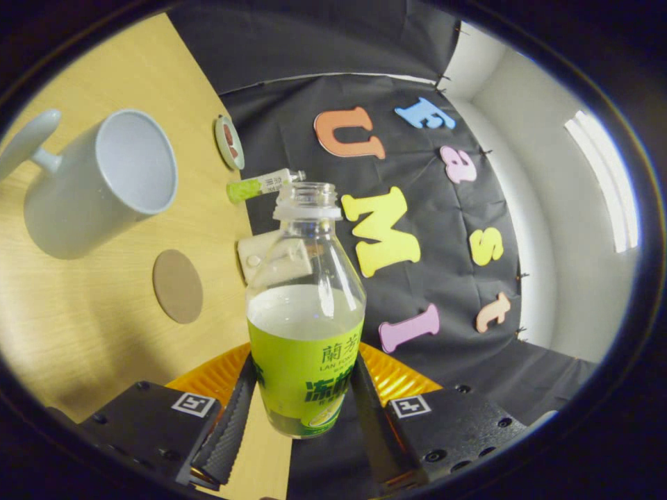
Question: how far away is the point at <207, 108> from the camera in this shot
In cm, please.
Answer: 54.4

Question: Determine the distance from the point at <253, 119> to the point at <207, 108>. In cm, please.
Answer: 27.0

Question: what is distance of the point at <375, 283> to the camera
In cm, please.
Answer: 84.5

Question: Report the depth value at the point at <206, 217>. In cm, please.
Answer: 44.5

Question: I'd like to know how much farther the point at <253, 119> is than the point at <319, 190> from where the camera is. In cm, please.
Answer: 68.4

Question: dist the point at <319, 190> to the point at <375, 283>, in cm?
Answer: 78.5

